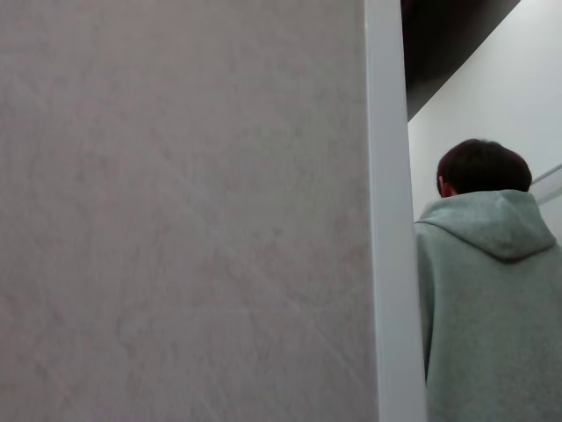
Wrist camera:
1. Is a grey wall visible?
Yes.
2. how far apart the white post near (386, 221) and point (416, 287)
96 mm.
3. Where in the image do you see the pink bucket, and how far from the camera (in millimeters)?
I can't spot any pink bucket.
